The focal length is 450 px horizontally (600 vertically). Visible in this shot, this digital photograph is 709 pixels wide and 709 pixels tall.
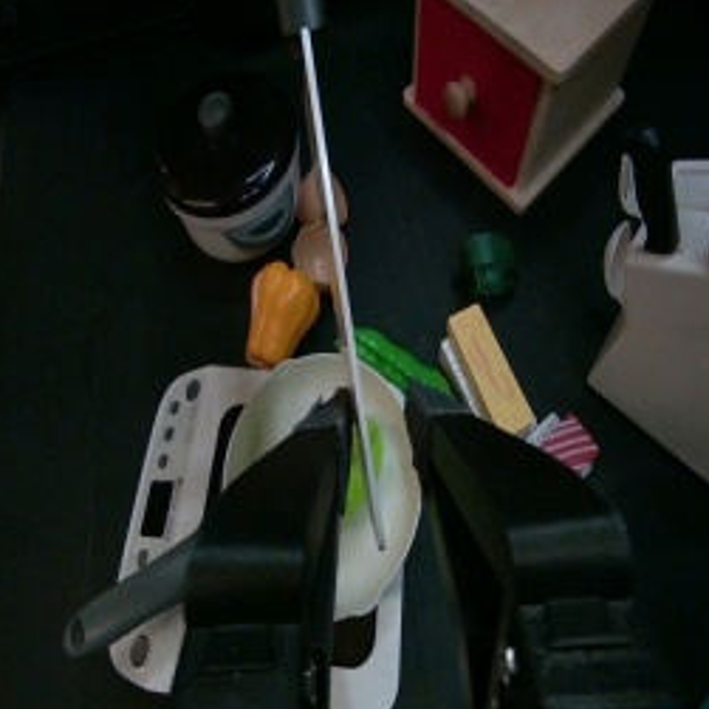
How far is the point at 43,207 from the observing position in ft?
1.313

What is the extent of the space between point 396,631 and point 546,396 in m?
0.156

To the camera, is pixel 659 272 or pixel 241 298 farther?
pixel 241 298

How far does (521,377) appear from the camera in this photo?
315mm

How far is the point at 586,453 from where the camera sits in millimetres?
269

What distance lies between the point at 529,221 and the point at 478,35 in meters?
0.117

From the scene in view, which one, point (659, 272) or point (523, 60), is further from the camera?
point (523, 60)

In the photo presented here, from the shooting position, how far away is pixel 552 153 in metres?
0.356

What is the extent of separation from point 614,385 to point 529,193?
0.138m

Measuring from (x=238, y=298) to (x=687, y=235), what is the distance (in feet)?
0.956

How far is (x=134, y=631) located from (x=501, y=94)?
361mm

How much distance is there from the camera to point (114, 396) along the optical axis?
0.326 metres

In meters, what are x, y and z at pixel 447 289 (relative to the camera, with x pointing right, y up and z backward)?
(0.073, 0.038, -0.345)

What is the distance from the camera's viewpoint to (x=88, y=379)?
13.11 inches

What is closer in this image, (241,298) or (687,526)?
(687,526)

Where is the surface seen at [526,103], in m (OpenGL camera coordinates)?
(0.122, 0.133, -0.309)

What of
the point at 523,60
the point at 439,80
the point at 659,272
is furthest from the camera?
the point at 439,80

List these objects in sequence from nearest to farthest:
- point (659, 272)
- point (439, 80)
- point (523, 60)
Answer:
1. point (659, 272)
2. point (523, 60)
3. point (439, 80)

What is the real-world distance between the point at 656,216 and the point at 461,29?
0.600 ft

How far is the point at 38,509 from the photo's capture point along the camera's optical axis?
29.9cm

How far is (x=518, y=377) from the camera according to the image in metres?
0.315

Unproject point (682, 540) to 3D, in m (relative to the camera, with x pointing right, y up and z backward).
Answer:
(0.201, -0.086, -0.268)

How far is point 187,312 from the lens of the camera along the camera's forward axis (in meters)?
0.350
